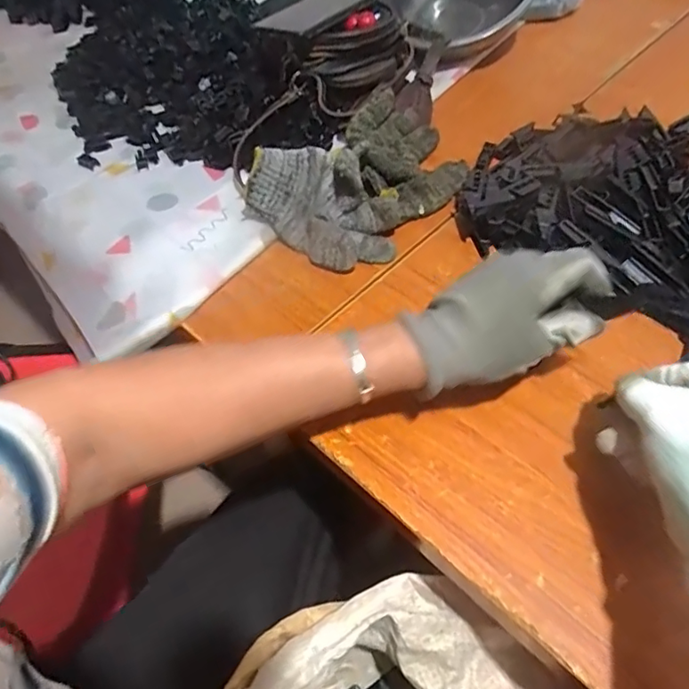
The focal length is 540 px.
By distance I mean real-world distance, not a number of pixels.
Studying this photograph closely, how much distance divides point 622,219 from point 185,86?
52.9cm

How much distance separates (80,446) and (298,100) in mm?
456

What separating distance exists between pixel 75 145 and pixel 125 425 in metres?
0.476

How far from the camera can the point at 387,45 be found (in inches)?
24.51

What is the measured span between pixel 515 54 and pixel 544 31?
64 mm

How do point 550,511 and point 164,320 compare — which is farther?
point 164,320

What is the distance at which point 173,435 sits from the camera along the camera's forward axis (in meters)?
0.312

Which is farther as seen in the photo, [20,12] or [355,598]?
[20,12]

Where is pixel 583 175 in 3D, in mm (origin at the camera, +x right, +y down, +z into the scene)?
(222, -156, 503)

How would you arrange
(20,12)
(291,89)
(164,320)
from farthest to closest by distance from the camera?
(20,12) > (291,89) > (164,320)

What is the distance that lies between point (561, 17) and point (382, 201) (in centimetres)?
47.7

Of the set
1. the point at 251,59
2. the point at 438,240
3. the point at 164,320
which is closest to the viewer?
the point at 164,320

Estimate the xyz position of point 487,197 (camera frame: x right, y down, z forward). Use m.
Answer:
(0.128, -0.132, 0.488)

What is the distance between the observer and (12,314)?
1287 mm

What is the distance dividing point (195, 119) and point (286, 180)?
0.184 metres

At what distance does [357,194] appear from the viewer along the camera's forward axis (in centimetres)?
51.5

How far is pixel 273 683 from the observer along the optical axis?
1.188ft

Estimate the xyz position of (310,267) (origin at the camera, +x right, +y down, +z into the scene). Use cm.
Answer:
(-3.1, -7.1, 49.7)

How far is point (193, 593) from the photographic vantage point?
1.612 ft

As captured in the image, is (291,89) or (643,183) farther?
(291,89)

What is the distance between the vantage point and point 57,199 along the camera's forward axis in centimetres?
56.9

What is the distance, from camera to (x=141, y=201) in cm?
56.3

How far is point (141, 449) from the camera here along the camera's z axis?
12.13 inches
